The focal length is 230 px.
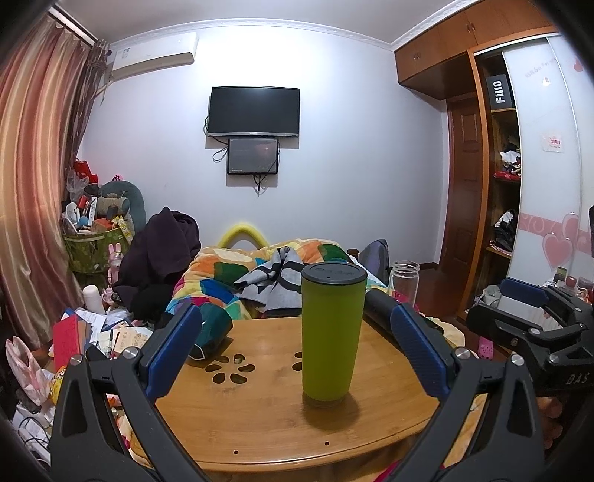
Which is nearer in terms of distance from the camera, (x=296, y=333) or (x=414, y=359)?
(x=414, y=359)

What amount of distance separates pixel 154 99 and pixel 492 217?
2.852 m

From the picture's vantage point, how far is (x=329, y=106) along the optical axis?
177.3cm

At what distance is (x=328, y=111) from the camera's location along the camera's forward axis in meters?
1.783

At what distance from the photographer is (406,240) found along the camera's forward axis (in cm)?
226.9

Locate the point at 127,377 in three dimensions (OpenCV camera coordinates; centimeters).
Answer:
(-5.7, 4.6, 5.0)

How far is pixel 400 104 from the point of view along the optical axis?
6.213 feet

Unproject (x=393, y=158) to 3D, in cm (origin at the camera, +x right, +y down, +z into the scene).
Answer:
(94.9, -80.7, 201.6)

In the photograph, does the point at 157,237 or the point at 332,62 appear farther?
the point at 332,62

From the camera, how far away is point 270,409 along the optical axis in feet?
0.751

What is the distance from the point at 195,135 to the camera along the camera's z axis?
161.2 centimetres

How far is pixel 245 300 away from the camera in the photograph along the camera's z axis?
0.678 metres

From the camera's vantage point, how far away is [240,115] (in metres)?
1.592

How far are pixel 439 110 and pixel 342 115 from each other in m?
1.365

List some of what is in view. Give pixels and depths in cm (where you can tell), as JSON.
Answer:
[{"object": "wooden table", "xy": [259, 419], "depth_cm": 21.1}, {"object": "black box", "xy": [498, 92]}]

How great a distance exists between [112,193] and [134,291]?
1234 millimetres

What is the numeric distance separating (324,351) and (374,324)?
0.886ft
